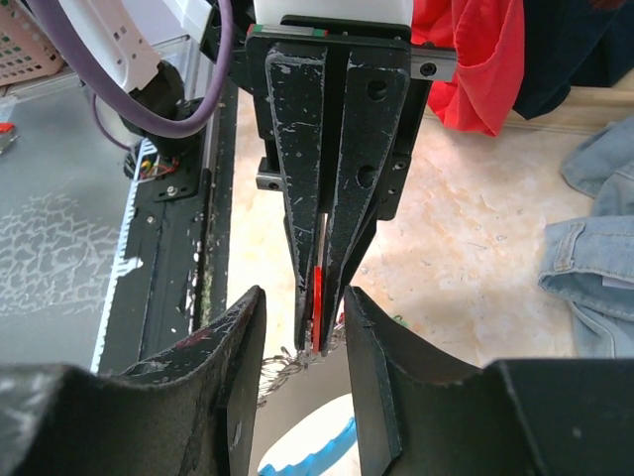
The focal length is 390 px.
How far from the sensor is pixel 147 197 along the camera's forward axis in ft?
1.842

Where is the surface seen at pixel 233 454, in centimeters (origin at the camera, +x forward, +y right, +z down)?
(7.6, -1.6, 4.2)

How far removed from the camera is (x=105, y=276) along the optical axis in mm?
512

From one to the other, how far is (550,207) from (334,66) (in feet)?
1.189

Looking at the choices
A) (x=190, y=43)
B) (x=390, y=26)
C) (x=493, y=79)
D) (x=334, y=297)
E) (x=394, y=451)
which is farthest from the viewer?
(x=190, y=43)

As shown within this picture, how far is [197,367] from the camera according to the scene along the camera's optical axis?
0.235 ft

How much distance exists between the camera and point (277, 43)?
0.132 m

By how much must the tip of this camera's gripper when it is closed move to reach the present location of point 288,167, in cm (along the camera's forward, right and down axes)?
(0.0, -0.7, -4.9)

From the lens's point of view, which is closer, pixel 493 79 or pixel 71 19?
pixel 493 79

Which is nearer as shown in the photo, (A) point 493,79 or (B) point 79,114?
(A) point 493,79

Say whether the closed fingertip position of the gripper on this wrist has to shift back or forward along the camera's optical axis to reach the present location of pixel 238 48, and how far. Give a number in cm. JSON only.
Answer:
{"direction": "forward", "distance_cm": 9.8}

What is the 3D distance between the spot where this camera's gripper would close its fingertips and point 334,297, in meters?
0.022

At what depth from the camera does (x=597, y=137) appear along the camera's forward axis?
0.388 meters

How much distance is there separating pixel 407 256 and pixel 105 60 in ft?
1.294

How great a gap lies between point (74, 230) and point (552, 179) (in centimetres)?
63.4

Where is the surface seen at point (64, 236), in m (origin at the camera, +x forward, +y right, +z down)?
(0.568, -0.372, -0.007)

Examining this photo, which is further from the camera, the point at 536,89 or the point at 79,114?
the point at 79,114

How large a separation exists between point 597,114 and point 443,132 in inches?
6.30

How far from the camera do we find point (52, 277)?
0.535m

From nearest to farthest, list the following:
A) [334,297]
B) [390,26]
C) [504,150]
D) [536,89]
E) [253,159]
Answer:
1. [390,26]
2. [334,297]
3. [536,89]
4. [504,150]
5. [253,159]

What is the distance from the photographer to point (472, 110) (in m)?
0.378

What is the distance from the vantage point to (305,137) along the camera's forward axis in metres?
0.142

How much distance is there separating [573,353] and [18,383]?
15.86 inches

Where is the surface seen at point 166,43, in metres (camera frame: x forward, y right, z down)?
(0.767, -0.299, -0.395)

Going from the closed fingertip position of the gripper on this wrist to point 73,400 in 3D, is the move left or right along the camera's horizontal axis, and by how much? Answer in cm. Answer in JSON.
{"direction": "left", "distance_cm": 1.6}

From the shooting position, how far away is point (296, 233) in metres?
0.161

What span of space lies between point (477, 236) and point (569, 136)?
0.165 m
